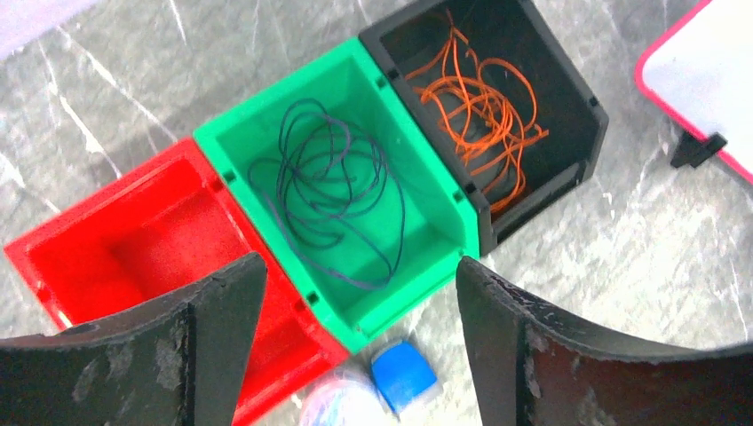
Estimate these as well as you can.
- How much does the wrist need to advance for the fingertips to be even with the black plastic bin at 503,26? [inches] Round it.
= 8
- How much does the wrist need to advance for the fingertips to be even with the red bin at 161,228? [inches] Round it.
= 4
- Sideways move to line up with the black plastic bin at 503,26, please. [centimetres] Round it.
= 10 right
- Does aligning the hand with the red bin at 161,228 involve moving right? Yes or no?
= no
